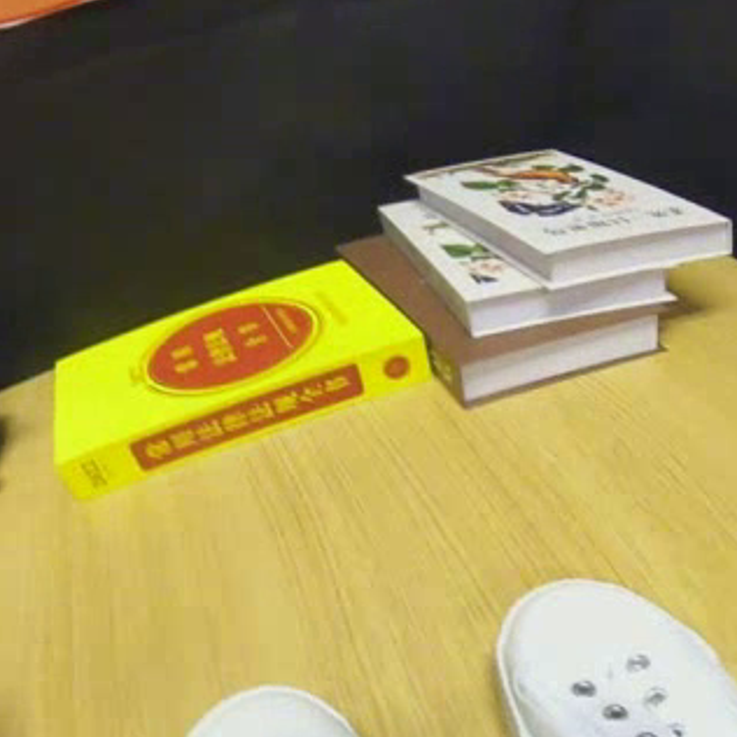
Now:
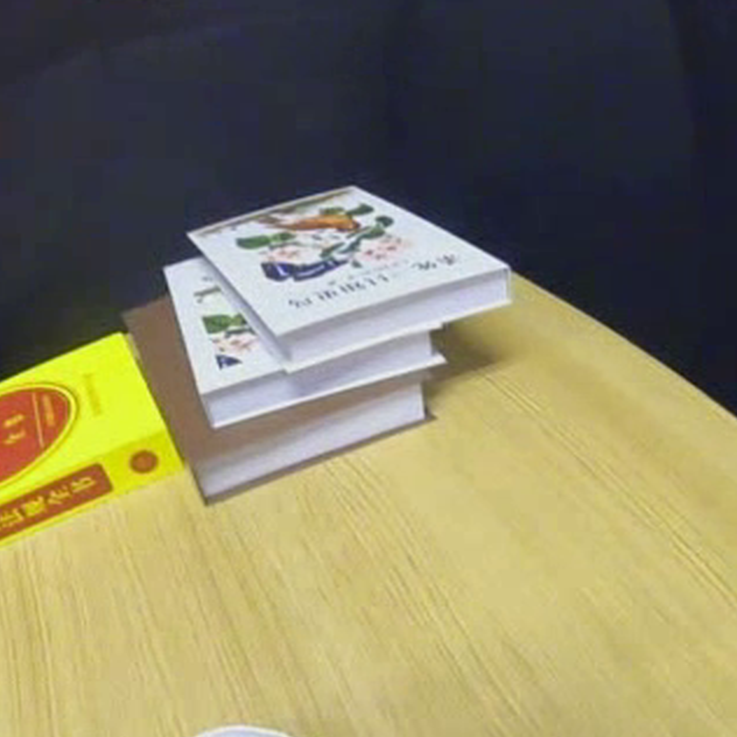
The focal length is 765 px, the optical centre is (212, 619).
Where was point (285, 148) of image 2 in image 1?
[479, 112]
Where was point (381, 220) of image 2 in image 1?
[596, 177]
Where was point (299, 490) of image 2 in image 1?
[556, 400]
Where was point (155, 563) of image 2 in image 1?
[423, 453]
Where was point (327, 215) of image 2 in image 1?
[541, 170]
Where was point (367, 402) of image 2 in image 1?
[610, 328]
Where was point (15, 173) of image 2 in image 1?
[227, 108]
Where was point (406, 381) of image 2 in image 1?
[645, 312]
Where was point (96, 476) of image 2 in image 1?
[350, 377]
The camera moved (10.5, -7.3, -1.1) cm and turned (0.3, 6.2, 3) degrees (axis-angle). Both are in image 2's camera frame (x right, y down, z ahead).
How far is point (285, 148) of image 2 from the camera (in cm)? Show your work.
In image 1: (479, 112)
Lens distortion: too large to triangulate
Estimated depth ≈ 59.7 cm
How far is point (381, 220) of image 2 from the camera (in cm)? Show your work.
In image 1: (596, 177)
Lens distortion: too large to triangulate
Estimated depth ≈ 49.2 cm
